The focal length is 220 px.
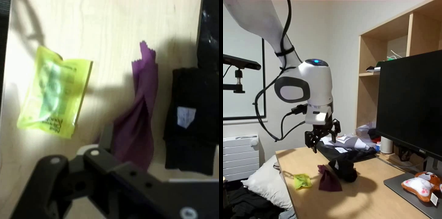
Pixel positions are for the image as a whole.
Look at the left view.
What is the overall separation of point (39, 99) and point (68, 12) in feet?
0.36

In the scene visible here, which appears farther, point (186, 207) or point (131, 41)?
point (131, 41)

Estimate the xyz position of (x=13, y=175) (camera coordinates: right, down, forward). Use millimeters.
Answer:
(-113, 78, 279)

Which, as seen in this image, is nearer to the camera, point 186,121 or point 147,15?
point 186,121

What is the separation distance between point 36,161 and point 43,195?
0.678 ft

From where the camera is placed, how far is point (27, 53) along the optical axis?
273 millimetres

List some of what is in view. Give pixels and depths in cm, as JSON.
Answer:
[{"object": "pale wooden tabletop", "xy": [109, 27], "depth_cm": 28.7}, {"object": "crinkled translucent yellow plastic pouch", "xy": [56, 97], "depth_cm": 28.1}, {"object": "creased maroon fabric cloth", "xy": [135, 130], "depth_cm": 29.2}]

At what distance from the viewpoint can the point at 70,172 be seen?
112 mm

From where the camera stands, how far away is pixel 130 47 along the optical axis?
0.964 ft

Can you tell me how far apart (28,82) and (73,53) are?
6.3cm

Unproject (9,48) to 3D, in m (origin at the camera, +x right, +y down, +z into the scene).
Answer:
(-0.113, -0.070, 0.269)

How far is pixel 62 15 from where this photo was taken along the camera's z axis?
0.28m

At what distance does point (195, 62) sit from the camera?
31.1 cm

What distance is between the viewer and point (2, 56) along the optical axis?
3.359 feet

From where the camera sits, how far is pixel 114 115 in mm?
296

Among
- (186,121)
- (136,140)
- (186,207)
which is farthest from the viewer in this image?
(136,140)

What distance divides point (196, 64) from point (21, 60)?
0.23 m

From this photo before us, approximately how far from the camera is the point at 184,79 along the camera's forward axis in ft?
0.91
